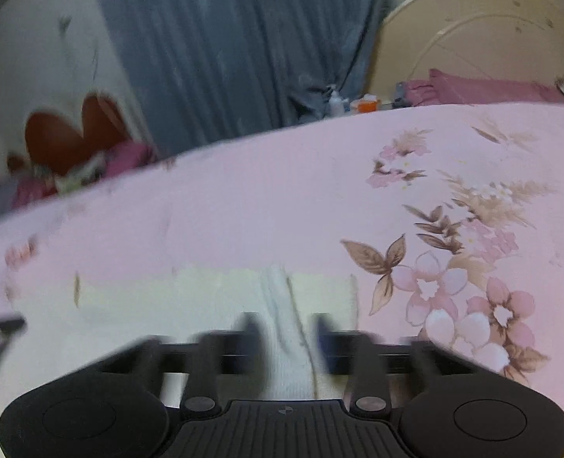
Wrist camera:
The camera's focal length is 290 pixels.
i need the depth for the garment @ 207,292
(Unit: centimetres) approximately 20.7 cm
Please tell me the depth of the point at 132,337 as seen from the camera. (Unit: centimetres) approximately 19.1 cm
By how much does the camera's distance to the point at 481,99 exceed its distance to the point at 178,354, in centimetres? approximately 86.9 cm
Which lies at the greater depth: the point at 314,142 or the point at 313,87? the point at 313,87
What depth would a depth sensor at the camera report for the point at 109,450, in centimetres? approximately 3.6 cm
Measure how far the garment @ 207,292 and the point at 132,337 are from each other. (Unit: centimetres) approximately 7.2 cm
